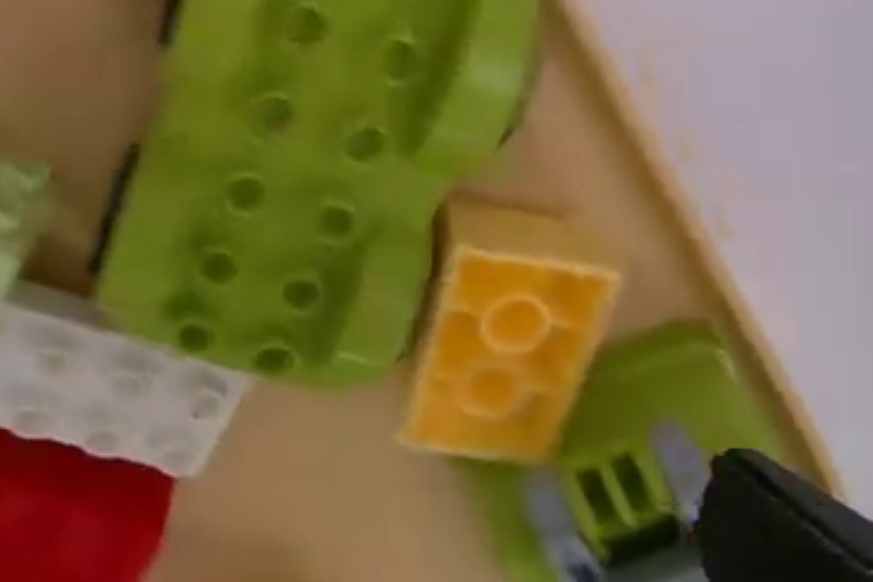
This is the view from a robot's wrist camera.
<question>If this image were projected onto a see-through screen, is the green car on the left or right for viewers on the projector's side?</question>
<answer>left</answer>
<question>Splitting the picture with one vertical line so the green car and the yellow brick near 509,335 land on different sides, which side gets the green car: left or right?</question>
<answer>left</answer>
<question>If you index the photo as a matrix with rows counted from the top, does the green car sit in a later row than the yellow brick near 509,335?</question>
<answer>no</answer>
